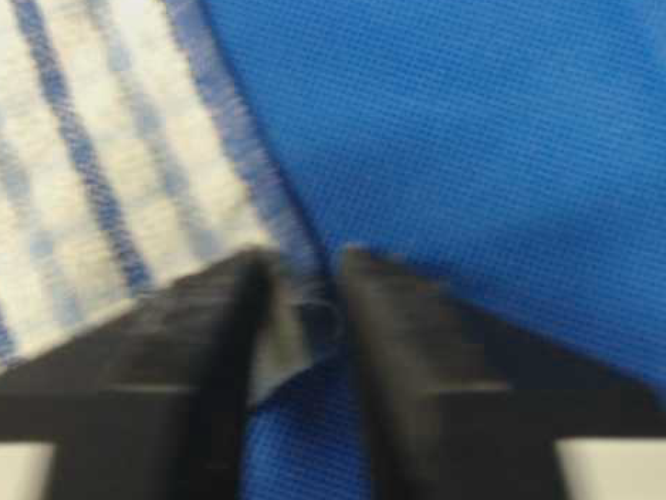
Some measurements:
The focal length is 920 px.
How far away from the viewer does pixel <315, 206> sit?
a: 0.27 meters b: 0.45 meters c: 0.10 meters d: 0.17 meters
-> d: 0.17 meters
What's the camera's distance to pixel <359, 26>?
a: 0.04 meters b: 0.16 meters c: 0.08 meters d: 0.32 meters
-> b: 0.16 meters
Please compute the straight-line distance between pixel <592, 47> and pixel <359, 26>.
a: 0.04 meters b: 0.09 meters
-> a: 0.04 meters
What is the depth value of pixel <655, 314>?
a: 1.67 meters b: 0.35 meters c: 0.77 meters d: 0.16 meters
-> d: 0.16 meters
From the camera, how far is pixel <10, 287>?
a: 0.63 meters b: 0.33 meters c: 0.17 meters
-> c: 0.17 meters
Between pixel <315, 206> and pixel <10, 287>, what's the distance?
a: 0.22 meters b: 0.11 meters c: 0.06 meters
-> c: 0.06 meters
